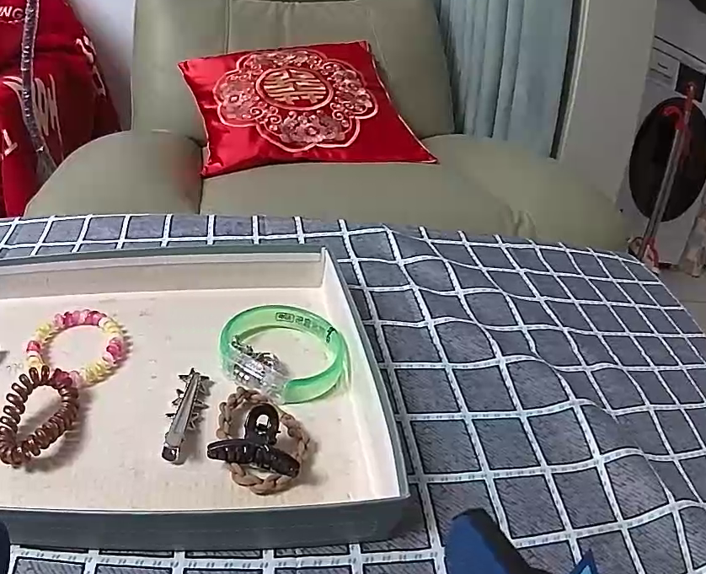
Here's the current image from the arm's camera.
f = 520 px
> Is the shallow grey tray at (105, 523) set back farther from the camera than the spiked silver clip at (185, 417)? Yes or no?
no
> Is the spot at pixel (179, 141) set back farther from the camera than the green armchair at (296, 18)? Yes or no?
no
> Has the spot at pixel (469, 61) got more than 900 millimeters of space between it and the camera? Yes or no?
yes
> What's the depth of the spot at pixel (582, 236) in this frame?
78.5 centimeters
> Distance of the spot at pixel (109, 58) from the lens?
138.2 centimeters
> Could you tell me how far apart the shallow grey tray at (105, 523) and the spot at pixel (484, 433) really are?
20.6 centimeters
